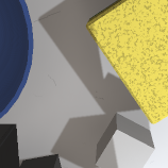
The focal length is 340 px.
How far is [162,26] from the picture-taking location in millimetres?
228

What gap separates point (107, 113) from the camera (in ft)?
0.94

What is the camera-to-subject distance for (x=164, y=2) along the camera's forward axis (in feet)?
0.73

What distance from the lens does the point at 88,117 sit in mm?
289

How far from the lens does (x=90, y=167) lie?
0.30m

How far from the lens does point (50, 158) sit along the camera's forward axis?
0.963 ft

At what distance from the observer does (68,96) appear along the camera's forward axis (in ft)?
0.93
